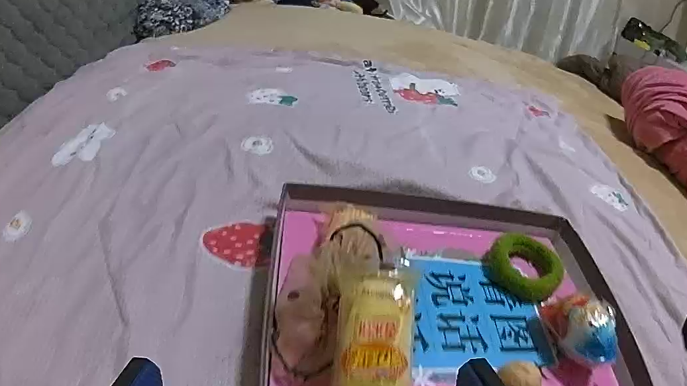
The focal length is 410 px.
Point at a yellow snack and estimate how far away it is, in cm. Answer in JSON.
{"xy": [372, 369], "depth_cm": 20.9}
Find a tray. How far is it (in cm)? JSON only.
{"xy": [450, 231], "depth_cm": 38.6}
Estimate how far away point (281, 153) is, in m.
0.444
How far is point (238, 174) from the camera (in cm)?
41.1
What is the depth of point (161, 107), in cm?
50.6
